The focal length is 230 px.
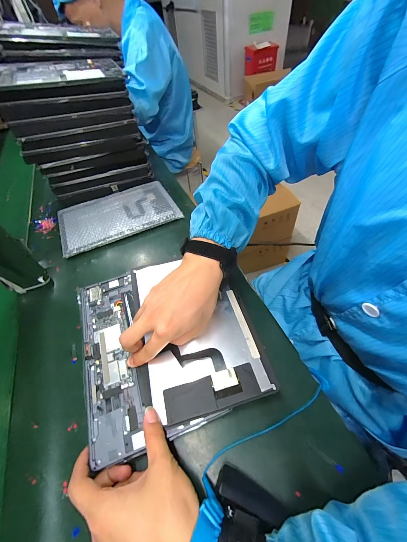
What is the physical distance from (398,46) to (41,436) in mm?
542

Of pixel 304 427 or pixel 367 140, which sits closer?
pixel 367 140

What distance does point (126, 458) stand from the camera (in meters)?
0.251

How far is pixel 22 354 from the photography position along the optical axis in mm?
349

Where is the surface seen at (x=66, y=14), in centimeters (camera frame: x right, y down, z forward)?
(-49.8, -93.3, 82.9)

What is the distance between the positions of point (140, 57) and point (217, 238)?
910 millimetres

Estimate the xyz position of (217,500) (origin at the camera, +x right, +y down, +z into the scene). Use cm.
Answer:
(1.3, 21.7, 21.6)

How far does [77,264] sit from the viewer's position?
477mm

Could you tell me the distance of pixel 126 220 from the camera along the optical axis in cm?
52.9

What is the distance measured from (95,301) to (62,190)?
0.379 meters

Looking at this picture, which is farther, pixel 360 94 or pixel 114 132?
pixel 114 132

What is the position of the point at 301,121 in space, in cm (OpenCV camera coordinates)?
(11.8, -18.0, 27.5)

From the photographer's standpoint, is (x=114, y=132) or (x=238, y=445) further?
(x=114, y=132)

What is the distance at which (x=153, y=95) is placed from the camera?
0.853m

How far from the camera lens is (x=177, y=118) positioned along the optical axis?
1094mm

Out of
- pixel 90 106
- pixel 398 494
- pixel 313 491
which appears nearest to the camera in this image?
pixel 398 494

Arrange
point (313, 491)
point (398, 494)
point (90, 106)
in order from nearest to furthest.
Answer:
point (398, 494) < point (313, 491) < point (90, 106)

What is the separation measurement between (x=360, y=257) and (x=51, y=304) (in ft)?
1.589

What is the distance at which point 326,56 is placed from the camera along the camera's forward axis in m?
0.246

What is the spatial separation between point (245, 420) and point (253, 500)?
7.1 centimetres

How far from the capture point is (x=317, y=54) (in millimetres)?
247

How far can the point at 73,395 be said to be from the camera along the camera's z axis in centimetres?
32.3

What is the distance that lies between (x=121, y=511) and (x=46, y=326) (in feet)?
0.945
